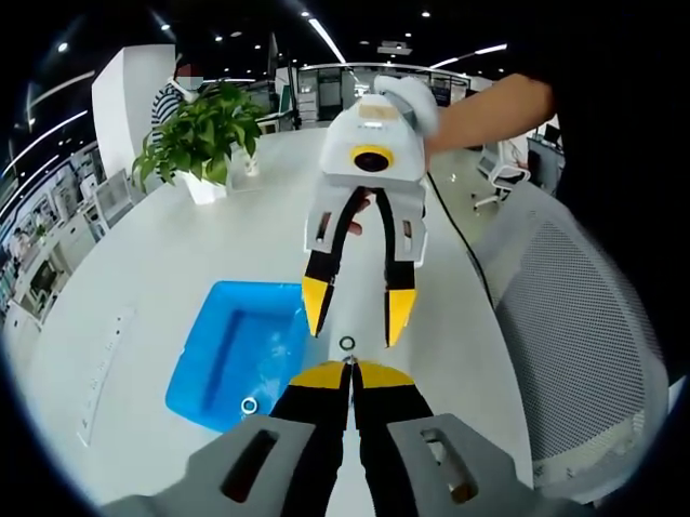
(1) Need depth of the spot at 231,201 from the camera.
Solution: About 55.5 centimeters.
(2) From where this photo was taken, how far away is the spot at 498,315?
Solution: About 28.4 centimeters.
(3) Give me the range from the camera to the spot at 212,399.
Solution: About 18.0 centimeters.
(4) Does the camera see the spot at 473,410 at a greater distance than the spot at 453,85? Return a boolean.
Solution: False
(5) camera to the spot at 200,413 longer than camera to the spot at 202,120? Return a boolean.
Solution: False
